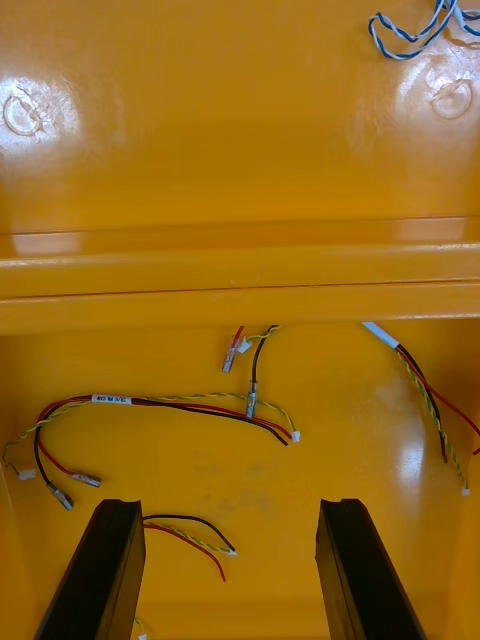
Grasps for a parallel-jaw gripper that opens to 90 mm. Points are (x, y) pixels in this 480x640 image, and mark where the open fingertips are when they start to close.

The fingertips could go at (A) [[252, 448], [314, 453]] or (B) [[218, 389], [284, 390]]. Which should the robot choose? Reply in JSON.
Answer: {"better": "B", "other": "misses"}

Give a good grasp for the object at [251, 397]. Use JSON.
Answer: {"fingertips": [[229, 384], [274, 386]]}

